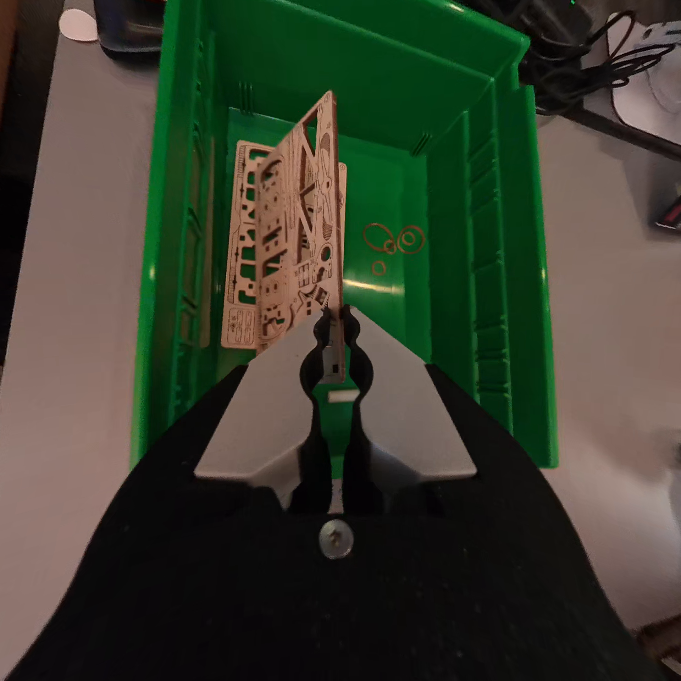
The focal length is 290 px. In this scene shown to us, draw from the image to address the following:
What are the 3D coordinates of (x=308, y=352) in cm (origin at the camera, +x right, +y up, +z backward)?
(-1.1, -0.4, -10.2)

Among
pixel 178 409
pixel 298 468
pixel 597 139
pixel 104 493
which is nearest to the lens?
pixel 298 468

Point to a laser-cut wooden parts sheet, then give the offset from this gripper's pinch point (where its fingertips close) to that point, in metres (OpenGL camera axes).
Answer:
(313,221), offset (-0.015, 0.053, -0.009)

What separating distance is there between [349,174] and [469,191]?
10.3cm

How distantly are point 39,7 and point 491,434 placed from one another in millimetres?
401

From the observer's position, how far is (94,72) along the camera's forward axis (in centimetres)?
20.6

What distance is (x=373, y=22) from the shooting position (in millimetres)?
180

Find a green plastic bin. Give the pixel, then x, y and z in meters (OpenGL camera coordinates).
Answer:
(486,221), at (0.109, 0.089, -0.212)

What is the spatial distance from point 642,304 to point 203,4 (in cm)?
51.6

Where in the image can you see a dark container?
(125, 29)

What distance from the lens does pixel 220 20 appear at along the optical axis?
176mm

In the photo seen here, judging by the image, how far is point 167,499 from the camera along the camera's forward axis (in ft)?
0.193

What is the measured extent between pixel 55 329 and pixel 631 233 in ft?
1.965

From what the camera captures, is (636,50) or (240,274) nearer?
(240,274)

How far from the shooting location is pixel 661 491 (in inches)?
13.15

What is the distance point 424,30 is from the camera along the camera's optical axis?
0.601 ft

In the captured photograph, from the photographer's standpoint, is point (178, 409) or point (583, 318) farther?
point (583, 318)

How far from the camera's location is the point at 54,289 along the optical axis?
0.618ft

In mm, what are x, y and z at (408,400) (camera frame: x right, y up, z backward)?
(20, -17, -83)

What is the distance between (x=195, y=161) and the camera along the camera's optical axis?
15.7 centimetres
